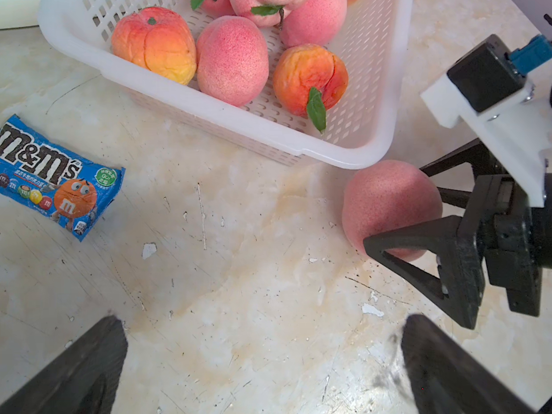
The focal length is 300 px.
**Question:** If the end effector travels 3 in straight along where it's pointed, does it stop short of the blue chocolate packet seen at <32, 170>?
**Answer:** Yes.

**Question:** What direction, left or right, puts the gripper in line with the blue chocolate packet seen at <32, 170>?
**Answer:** Left.

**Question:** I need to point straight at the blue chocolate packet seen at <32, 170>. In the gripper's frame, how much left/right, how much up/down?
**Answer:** 7.3 in left; 1.0 in down.

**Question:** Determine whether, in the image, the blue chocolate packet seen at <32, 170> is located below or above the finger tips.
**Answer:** Above.

